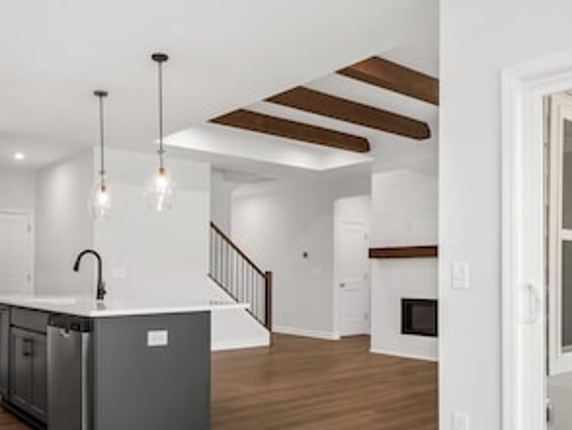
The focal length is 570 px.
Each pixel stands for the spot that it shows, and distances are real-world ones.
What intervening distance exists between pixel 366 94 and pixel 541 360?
4.08 m

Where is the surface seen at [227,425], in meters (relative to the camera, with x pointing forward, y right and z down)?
(4.14, -0.44, 1.58)

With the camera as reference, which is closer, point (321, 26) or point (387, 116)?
point (321, 26)

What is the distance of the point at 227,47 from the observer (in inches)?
168

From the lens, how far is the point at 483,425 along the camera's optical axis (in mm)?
2756

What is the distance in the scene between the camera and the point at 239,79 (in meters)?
4.91

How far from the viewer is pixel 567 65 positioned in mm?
2652

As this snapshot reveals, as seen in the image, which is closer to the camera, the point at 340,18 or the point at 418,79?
the point at 340,18

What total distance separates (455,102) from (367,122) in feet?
12.4

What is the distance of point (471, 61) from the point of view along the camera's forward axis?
9.85 ft

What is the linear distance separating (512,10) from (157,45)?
7.96 ft

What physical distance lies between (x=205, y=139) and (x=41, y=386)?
4515 millimetres

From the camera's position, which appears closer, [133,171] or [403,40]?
[403,40]

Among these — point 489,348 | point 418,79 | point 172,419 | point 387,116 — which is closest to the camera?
point 489,348

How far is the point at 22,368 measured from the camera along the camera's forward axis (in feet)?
13.5

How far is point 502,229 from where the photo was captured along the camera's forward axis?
276cm

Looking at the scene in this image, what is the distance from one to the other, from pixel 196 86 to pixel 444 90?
264cm

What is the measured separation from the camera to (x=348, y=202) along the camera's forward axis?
399 inches

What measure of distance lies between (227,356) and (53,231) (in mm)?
3191

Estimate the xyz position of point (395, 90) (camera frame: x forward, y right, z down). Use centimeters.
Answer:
(556, 101, -113)

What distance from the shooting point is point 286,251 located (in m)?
10.6

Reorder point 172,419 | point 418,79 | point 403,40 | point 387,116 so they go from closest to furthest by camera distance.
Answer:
point 172,419 < point 403,40 < point 418,79 < point 387,116

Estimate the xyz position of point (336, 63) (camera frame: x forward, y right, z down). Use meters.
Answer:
(4.55, 0.38, -1.13)
